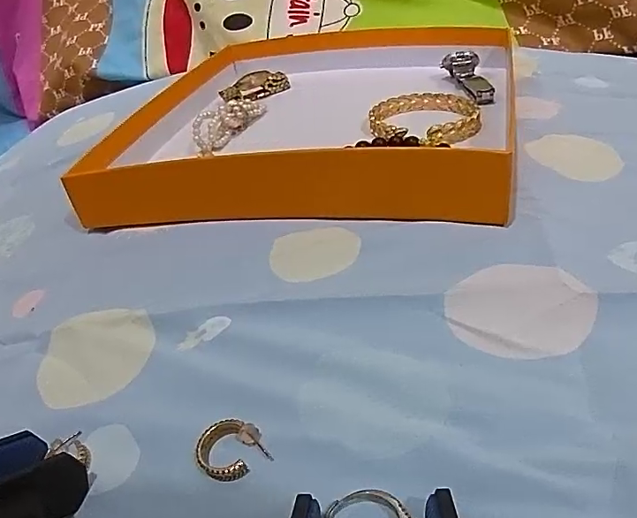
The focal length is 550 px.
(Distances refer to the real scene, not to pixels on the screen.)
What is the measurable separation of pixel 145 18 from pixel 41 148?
0.20 metres

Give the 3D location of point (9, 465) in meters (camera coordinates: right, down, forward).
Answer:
(-0.093, 0.054, 0.134)

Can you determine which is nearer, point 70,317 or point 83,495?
point 83,495

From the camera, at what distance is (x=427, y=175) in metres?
0.20

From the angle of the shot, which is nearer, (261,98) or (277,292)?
(277,292)

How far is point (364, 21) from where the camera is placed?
1.608 feet

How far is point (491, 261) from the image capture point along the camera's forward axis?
186 millimetres

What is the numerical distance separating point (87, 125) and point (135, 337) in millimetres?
305

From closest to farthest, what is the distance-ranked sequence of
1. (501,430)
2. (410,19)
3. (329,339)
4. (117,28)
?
(501,430) < (329,339) < (410,19) < (117,28)

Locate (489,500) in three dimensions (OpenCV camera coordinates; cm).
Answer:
(4.1, 5.7, 11.6)

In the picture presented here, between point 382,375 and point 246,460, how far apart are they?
0.05 m

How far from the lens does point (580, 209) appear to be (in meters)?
0.20

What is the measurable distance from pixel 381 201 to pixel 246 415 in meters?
0.10

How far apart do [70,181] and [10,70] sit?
0.48 meters

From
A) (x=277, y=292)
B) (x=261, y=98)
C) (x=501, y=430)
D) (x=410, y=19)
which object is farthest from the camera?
(x=410, y=19)

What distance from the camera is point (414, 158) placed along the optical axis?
19.6cm

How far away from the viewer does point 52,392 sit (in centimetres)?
18.0

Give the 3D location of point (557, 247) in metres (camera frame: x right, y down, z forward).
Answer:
(0.086, -0.007, 0.186)

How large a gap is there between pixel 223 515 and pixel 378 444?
0.04 meters

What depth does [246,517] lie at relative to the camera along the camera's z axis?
12.6 cm

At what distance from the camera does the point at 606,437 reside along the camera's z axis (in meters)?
0.12

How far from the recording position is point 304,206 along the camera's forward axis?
0.732 ft
